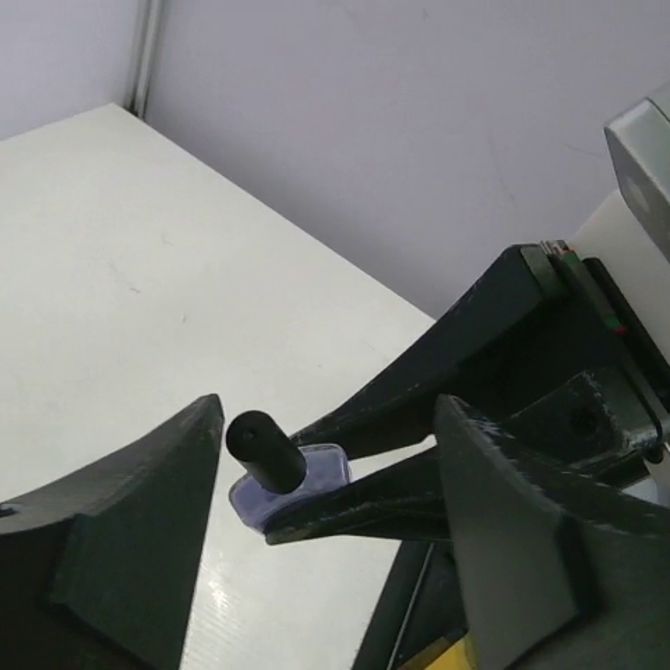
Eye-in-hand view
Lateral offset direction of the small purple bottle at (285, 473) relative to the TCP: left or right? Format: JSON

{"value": "left"}

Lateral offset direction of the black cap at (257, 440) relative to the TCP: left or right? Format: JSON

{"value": "left"}

